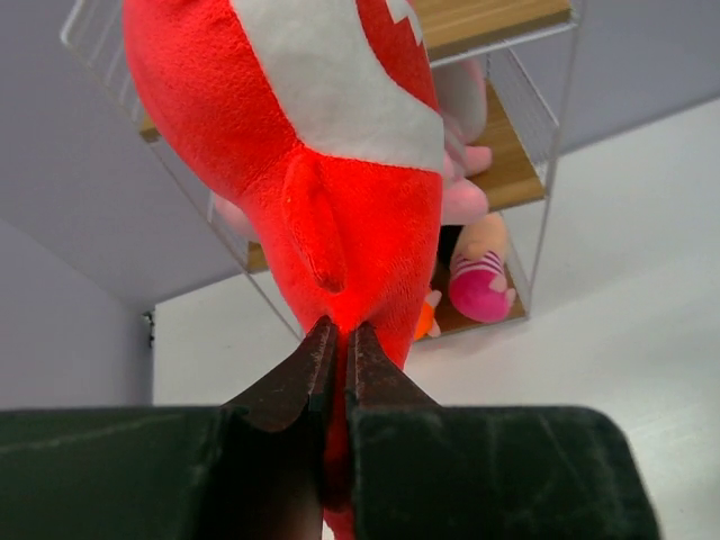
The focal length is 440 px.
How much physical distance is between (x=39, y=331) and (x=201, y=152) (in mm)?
559

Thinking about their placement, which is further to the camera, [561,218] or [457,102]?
[561,218]

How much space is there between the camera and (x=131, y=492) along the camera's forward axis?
0.100ft

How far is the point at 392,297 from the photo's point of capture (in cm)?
14.1

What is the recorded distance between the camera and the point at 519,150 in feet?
1.41

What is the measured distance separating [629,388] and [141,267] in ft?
2.32

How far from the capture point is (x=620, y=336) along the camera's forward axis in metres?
0.56

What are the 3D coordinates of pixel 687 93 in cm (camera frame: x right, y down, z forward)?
(52.6, -29.5, 70.6)

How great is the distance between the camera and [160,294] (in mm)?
754

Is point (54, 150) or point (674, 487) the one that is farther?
point (54, 150)

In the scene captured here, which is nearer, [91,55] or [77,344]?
[91,55]

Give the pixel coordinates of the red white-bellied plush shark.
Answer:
(326, 170)

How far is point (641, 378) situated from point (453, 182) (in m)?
0.37

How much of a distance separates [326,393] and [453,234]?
507 millimetres

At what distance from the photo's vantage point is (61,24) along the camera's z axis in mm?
420

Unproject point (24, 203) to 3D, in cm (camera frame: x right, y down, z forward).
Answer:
(-42.9, -9.3, 55.1)

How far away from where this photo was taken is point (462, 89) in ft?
1.24

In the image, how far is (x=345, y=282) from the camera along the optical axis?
0.13 metres
